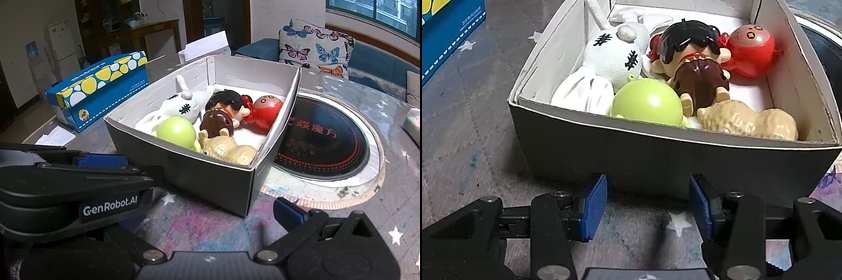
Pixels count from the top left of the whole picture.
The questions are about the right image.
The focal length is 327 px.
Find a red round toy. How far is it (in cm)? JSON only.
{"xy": [752, 51], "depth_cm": 27.8}
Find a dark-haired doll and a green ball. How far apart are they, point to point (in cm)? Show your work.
Dark-haired doll: at (693, 62), depth ≈ 24.2 cm
Green ball: at (647, 103), depth ≈ 21.1 cm
Difference across the image ≈ 4.6 cm
Depth difference = 24.2 − 21.1 = 3.1 cm
Distance = √(difference across the image² + depth difference²) = √(4.6² + 3.1²) = 5.5 cm
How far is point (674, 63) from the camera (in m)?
0.267
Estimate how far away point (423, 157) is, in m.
0.217
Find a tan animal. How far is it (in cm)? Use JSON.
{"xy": [748, 123], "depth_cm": 21.2}
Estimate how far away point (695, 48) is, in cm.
26.3
